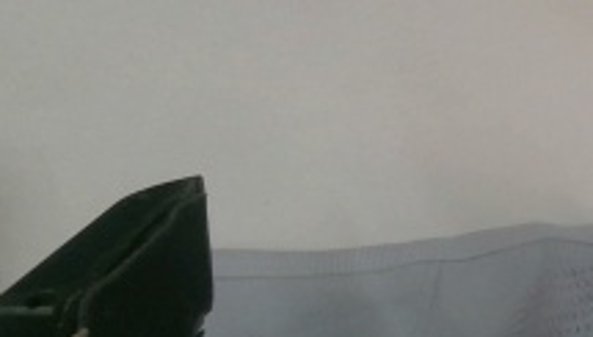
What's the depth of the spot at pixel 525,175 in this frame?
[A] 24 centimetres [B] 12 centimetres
A
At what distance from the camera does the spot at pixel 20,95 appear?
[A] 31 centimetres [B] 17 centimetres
A
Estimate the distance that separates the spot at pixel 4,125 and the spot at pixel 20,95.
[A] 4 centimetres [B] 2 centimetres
B
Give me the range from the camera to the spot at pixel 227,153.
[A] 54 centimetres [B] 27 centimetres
B
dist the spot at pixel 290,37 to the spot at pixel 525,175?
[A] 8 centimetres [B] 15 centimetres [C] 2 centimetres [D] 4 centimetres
B
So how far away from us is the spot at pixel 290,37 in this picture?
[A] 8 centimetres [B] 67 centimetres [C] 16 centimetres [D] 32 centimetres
D
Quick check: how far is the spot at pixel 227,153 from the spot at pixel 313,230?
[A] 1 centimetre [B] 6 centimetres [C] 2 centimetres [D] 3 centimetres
B
